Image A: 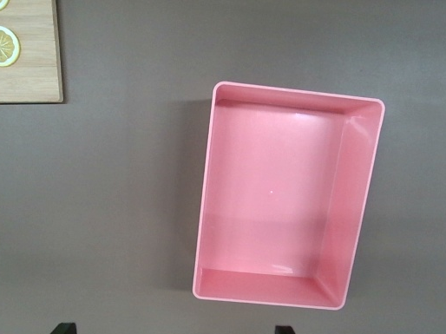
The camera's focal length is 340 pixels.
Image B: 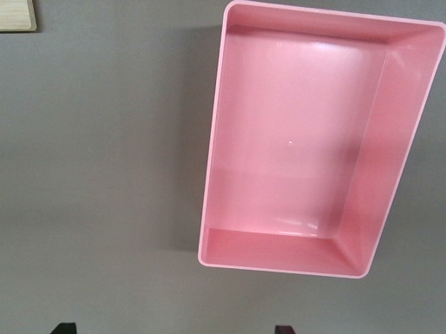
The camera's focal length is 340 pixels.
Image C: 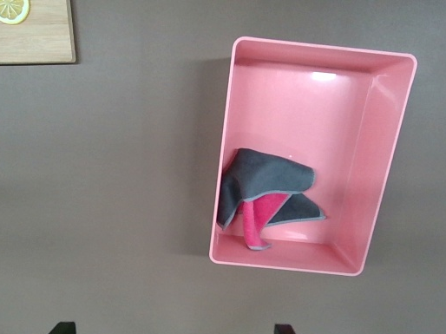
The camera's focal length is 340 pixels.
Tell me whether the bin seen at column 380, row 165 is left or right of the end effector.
right

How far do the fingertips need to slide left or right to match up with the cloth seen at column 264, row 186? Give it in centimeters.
11.9 right

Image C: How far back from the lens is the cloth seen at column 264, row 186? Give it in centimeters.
55.5

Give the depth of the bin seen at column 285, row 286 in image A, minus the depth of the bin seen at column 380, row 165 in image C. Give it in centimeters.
9.4

